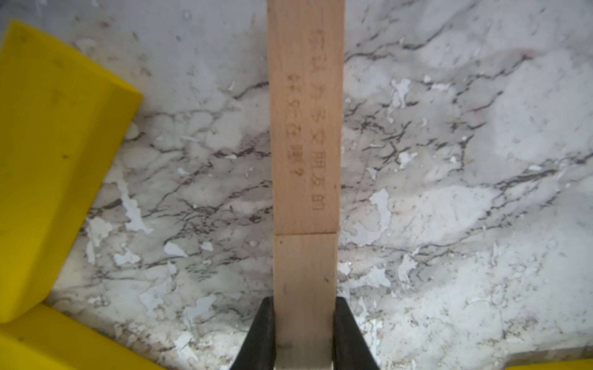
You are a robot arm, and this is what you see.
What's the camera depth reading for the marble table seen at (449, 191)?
Approx. 3.8 in.
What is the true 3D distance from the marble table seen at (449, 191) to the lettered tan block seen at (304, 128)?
Approx. 3.0 in.
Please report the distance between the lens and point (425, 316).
Approx. 4.3 in.
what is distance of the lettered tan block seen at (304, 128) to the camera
Approx. 2.7 in.
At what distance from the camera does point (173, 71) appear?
Approx. 3.0 in.
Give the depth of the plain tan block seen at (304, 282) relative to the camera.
Approx. 3.1 in.
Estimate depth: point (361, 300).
Approx. 4.1 in.
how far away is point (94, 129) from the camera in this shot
Approx. 2.6 in.
